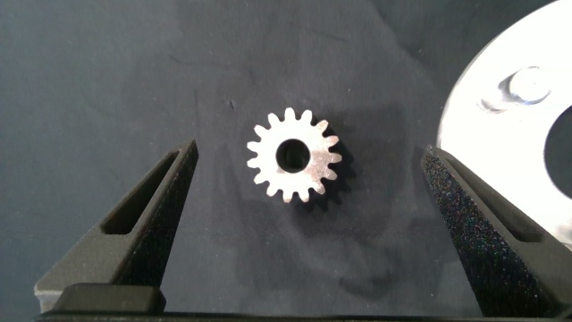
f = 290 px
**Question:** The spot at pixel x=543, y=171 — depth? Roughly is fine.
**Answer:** about 5 inches

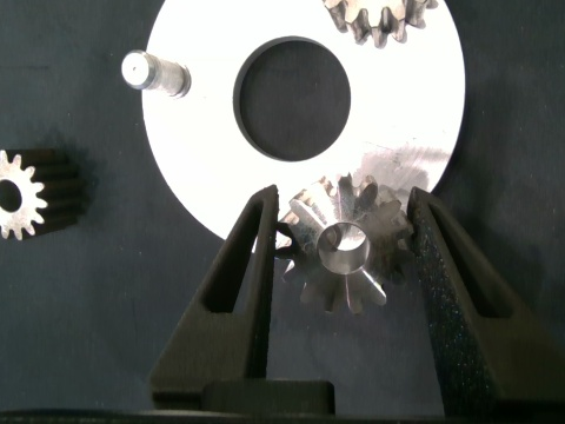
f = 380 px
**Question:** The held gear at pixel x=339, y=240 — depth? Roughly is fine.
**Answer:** about 4 inches

